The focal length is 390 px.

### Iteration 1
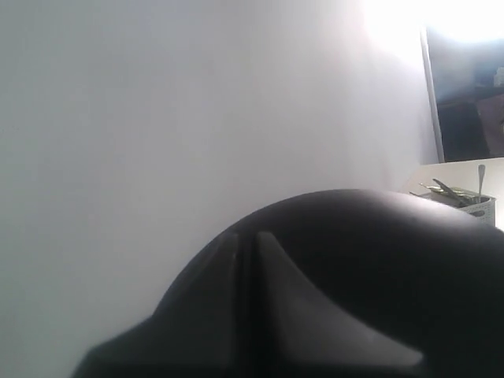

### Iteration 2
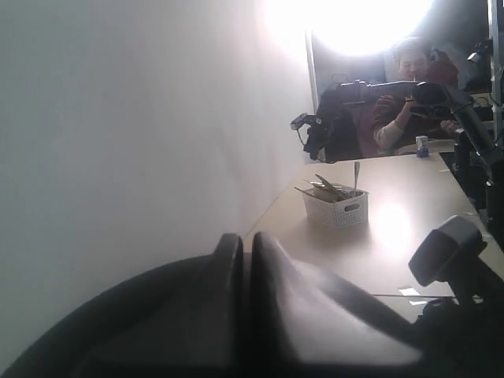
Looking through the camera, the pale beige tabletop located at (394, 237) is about 945mm away.
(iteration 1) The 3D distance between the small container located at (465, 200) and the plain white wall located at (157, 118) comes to 836mm.
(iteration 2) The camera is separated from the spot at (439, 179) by 1248mm.
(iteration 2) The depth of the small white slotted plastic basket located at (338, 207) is 1021mm.
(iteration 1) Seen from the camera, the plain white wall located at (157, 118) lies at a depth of 585mm.
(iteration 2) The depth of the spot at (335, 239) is 1003mm.
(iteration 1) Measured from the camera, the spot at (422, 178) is 1537mm away.
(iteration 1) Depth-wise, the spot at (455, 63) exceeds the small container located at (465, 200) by 1490mm.
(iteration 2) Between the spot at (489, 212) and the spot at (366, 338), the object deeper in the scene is the spot at (489, 212).
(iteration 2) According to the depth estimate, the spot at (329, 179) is 1514mm from the camera.
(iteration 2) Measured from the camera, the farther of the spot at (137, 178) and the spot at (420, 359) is the spot at (137, 178).
